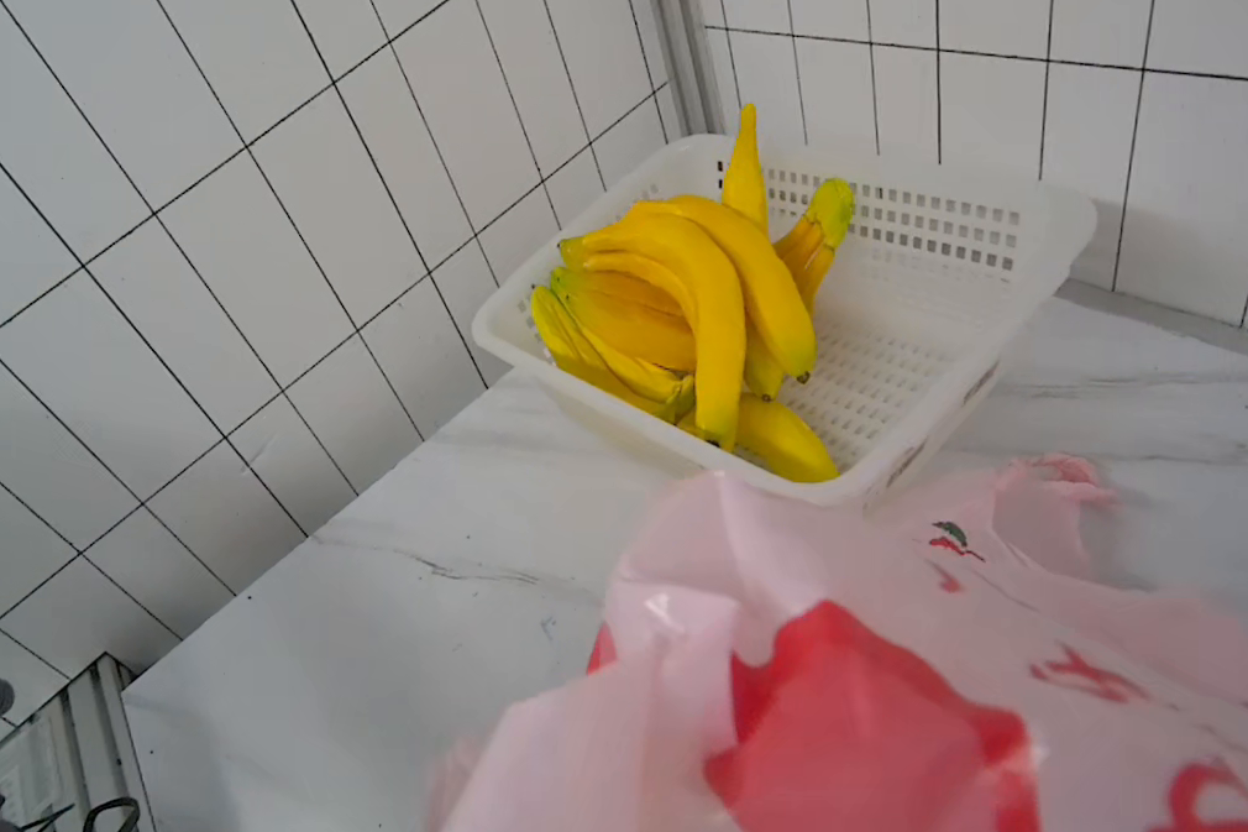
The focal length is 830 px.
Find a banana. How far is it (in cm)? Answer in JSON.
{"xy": [776, 307], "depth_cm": 55.3}
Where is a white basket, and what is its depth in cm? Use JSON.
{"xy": [965, 239], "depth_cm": 54.5}
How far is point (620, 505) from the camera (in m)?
0.606
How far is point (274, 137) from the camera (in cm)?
63.4
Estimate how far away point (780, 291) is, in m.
0.556
